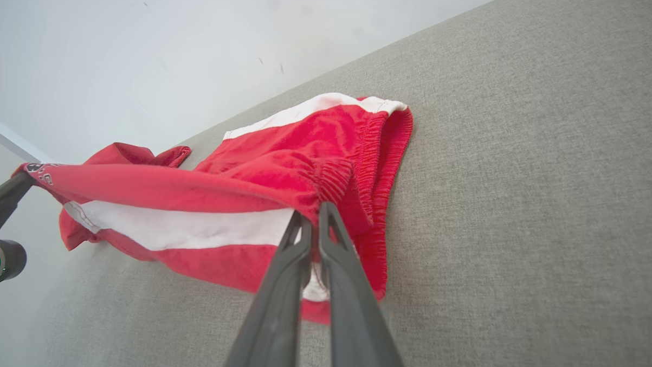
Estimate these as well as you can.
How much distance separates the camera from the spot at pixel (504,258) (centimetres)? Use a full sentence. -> By my estimate, the spot at pixel (504,258) is 12.3 centimetres from the camera.
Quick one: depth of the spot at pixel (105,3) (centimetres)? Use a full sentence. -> The distance between the lens and the spot at pixel (105,3) is 52.9 centimetres.
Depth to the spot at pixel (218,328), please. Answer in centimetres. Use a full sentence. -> The depth at the spot at pixel (218,328) is 18.6 centimetres.
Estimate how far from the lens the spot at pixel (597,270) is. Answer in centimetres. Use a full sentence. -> From the lens, the spot at pixel (597,270) is about 10.3 centimetres away.
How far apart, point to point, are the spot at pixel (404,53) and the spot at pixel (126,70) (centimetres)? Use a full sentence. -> Taking depth into account, the spot at pixel (404,53) and the spot at pixel (126,70) are 68.9 centimetres apart.
